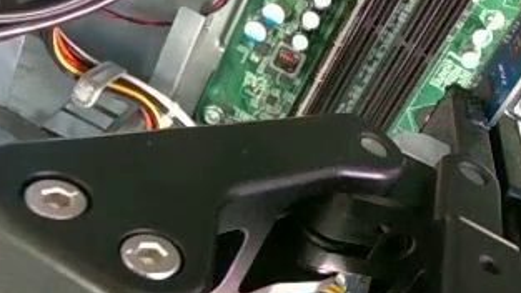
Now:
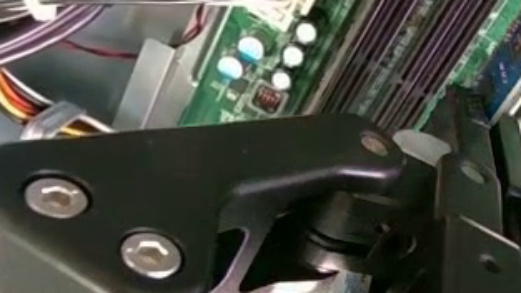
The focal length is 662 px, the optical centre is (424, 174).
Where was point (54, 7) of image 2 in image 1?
out of view
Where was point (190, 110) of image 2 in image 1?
[217, 73]
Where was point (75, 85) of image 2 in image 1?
[117, 49]
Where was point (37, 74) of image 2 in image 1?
[85, 38]
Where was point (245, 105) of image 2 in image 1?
[267, 66]
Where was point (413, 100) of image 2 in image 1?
[415, 60]
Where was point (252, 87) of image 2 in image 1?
[273, 50]
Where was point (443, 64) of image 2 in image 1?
[442, 27]
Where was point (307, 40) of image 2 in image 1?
[323, 6]
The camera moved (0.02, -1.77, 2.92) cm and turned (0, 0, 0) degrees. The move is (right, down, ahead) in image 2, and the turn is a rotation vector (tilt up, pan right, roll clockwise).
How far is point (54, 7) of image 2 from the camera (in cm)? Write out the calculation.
In image 1: out of view, so can't triangulate
Depth by eye ≈ 14.8 cm
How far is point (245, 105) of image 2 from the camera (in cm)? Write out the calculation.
In image 1: (267, 66)
Lens distortion: small
Corrected for the turn = (267, 66) rotated by (0, 0, 0) degrees = (267, 66)
Parallax in y = 66 - 105 = -39 px
Pixels from centre = 66 - 174 = -108 px
Depth = (focal length × move down - pixels from centre × move ahead) / parallax = (662 × (-1.77) - (-108) × 2.92) / (-39) = (-1171.74 - (-315.36)) / (-39) = -856.38 / (-39) = 22.0 cm
